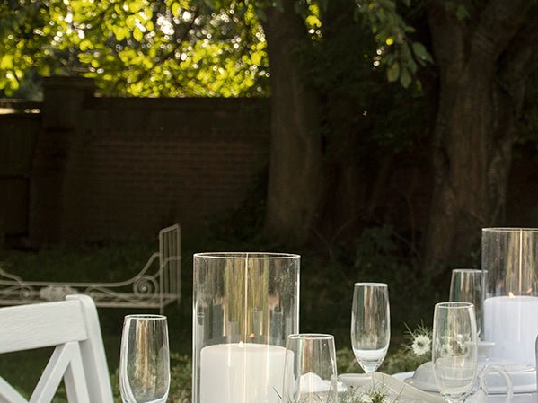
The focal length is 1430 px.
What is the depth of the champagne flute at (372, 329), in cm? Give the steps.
Opposite edges: (370, 282), (370, 375)
True span ≈ 15.8 cm
Span in pixels = 375 - 282 = 93 px
Depth = focal length * true span / span in pixels = 1430 * 15.8 / 93 = 242.9 cm
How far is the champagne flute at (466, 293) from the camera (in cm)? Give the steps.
Opposite edges: (479, 269), (479, 338)
True span ≈ 13.0 cm
Span in pixels = 338 - 269 = 69 px
Depth = focal length * true span / span in pixels = 1430 * 13.0 / 69 = 269.4 cm
